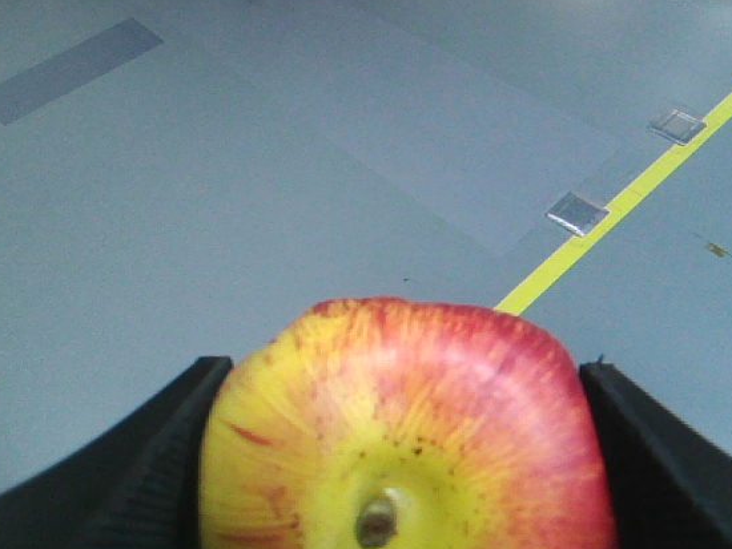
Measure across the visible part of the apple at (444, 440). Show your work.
Actual size ≈ 6.0 cm
Edge pixels: (204, 440), (596, 440)
Size in the image = 596 - 204 = 392 px
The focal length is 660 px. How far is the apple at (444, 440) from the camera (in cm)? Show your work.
Distance from the camera = focal length × actual size / size in the image = 660 × 6.0 / 392 = 10.1 cm
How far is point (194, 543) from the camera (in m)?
0.10
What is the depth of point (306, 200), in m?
1.76
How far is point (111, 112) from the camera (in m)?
2.09
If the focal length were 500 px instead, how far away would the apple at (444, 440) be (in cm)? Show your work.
Distance from the camera = focal length × actual size / size in the image = 500 × 6.0 / 392 = 7.7 cm
